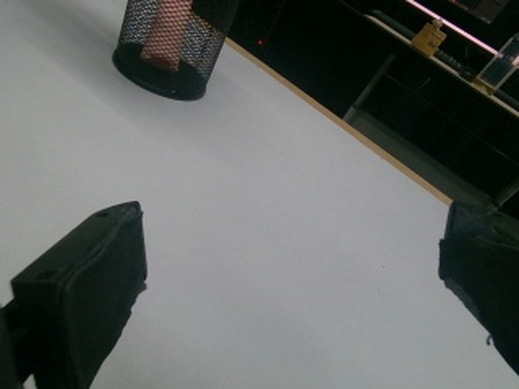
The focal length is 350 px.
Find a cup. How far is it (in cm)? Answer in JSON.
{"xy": [164, 49], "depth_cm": 27.0}
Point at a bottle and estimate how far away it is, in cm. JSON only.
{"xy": [508, 55], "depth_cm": 109.2}
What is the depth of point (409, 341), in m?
0.210
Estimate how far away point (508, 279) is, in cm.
7.0
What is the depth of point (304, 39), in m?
1.726
